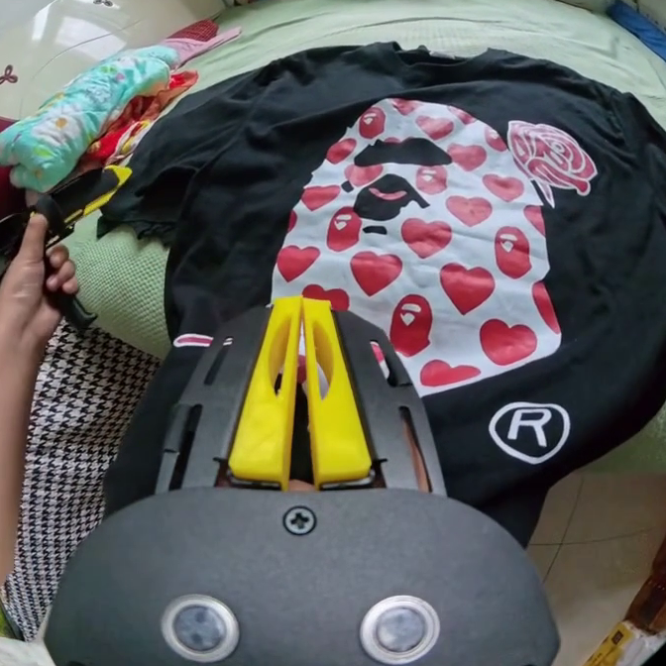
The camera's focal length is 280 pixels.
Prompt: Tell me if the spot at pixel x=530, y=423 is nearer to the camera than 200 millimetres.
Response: yes

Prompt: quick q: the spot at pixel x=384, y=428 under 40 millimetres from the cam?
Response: no

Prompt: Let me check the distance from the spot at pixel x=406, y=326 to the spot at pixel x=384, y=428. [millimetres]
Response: Estimated: 126 millimetres.

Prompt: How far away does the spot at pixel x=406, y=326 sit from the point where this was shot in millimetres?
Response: 188 millimetres.

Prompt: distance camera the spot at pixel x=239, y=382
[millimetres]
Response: Looks like 79 millimetres.

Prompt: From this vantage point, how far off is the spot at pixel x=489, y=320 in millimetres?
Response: Its depth is about 170 millimetres.

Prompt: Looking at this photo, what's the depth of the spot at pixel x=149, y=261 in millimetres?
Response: Around 282 millimetres.

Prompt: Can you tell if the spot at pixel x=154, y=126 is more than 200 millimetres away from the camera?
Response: yes

